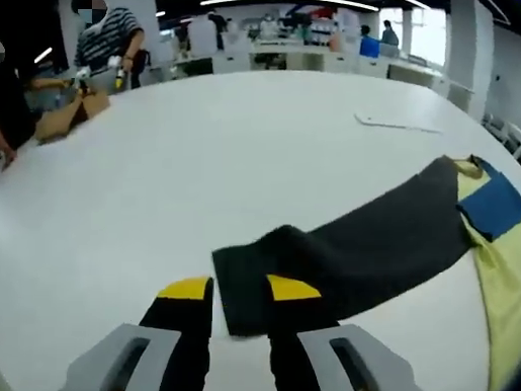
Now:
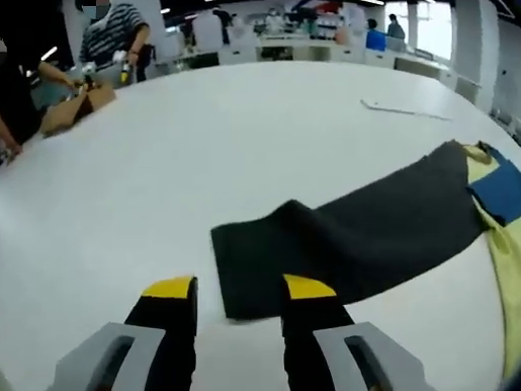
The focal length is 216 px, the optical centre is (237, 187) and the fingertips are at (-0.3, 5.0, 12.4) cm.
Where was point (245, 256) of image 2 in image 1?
[242, 280]
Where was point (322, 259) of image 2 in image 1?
[315, 281]
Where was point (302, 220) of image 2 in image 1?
[296, 245]
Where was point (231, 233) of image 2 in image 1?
[230, 256]
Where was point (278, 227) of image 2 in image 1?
[273, 251]
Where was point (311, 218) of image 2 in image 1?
[304, 242]
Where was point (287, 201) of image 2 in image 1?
[281, 226]
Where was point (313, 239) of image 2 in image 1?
[306, 263]
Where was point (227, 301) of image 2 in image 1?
[228, 320]
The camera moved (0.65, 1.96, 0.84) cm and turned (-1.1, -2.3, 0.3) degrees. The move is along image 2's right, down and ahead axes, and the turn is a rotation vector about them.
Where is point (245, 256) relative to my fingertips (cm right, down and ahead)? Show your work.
In image 1: (242, 280)
Lens distortion: too large to triangulate
Depth ≈ 16.9 cm
Right of the camera ≈ 0.6 cm
Down from the camera ≈ 5.6 cm
Offset = (right, down, depth) − fingertips = (0.6, 5.6, 16.9) − (-0.3, 5.0, 12.4) = (0.9, 0.6, 4.5) cm
Between the fingers? no
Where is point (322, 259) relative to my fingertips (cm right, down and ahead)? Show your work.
In image 1: (315, 281)
Lens distortion: too large to triangulate
Depth ≈ 15.4 cm
Right of the camera ≈ 6.7 cm
Down from the camera ≈ 5.7 cm
Offset = (right, down, depth) − fingertips = (6.7, 5.7, 15.4) − (-0.3, 5.0, 12.4) = (7.0, 0.7, 3.0) cm
Between the fingers? no
